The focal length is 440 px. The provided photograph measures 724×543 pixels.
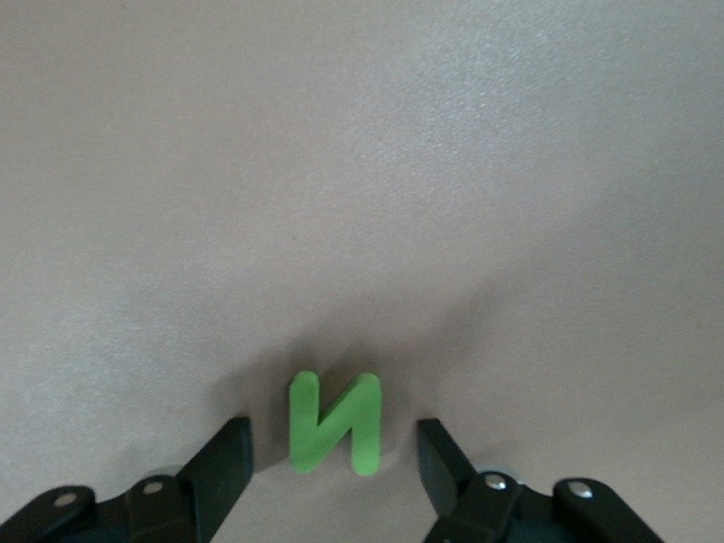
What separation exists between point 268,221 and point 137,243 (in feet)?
0.147

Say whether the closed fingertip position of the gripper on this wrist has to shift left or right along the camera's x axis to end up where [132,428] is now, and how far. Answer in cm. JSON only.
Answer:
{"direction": "left", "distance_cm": 6.9}

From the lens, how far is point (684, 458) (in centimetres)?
14.9

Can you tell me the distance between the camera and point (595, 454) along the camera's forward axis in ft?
0.489

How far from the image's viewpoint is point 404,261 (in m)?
0.144

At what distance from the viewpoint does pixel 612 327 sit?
5.72 inches

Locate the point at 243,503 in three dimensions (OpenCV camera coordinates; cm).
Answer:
(-4.2, 8.1, 15.2)

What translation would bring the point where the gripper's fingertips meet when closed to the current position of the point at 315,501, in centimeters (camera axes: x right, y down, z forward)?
(-0.6, 2.0, -1.2)

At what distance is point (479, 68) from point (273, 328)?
4.24 inches

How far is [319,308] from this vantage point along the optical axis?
146 mm

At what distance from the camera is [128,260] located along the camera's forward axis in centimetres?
14.5

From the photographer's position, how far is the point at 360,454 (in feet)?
0.470

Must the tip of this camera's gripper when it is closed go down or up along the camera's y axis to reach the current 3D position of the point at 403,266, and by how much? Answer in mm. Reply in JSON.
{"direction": "up", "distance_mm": 62}

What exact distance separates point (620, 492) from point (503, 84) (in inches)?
5.66

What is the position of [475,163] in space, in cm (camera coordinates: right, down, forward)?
(3.6, -3.5, 14.1)

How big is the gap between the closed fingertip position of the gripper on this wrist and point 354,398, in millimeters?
33

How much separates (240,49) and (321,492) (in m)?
0.150

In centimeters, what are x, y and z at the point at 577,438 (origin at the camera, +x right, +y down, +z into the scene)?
(7.3, 5.6, 14.9)

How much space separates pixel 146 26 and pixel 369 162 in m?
0.083

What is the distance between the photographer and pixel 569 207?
0.142 metres

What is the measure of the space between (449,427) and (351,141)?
0.330ft

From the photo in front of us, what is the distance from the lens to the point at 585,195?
0.142 metres
